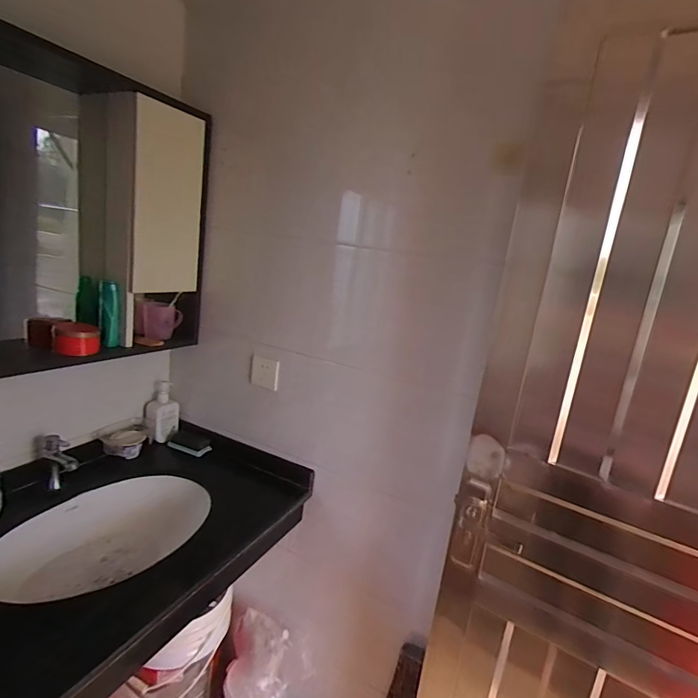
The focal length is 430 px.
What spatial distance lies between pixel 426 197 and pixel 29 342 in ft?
3.640

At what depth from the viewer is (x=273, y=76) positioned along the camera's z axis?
3.984ft

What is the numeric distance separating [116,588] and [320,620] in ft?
2.453

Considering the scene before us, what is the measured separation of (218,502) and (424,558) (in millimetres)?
654

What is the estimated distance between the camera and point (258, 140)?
130.9 centimetres

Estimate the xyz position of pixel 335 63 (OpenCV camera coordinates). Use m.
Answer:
(-0.036, -0.738, 1.126)

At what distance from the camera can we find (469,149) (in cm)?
120.1

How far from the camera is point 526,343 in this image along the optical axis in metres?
0.788

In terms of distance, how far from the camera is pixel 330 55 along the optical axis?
1.115 metres

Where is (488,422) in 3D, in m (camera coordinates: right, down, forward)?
(0.265, 0.140, 0.828)

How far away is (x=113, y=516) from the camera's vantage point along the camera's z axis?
1.059m

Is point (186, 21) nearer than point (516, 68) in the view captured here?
No

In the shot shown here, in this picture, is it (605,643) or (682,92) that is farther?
(605,643)

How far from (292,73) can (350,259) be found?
984 mm

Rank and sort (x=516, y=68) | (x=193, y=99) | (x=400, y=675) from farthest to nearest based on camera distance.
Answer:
(x=193, y=99), (x=400, y=675), (x=516, y=68)

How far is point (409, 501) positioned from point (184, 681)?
781 mm

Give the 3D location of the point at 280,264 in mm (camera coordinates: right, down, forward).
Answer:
(-240, -294, 1513)

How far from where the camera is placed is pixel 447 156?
1224 mm

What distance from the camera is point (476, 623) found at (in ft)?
2.931

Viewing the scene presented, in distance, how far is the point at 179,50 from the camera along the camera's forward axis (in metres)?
1.199

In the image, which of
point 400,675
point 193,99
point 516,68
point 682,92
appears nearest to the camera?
point 682,92

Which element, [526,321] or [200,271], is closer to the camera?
[526,321]

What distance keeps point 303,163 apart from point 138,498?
1.069 meters
